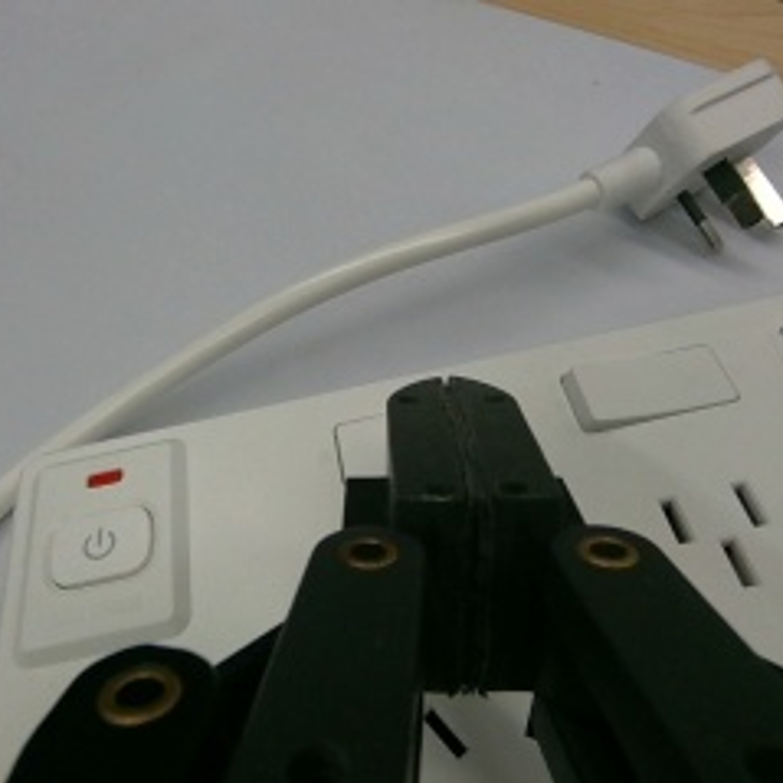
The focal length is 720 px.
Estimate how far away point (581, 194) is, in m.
0.17
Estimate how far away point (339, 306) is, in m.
0.19
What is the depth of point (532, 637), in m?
0.08
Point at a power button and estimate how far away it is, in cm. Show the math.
Pixel: (103, 542)
Edge pixels: (51, 560), (153, 535)
Span in pixels = √((153 − 51)² + (560 − 535)²) = 105 px
Real span ≈ 1.8 cm
Depth = focal length × real span / span in pixels = 720 × 1.8 / 105 = 12.3 cm
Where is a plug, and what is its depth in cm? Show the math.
Pixel: (702, 139)
Edge pixels: (672, 103), (734, 218)
Span in pixels = √((734 − 672)² + (218 − 103)²) = 131 px
Real span ≈ 3.2 cm
Depth = focal length × real span / span in pixels = 720 × 3.2 / 131 = 17.6 cm
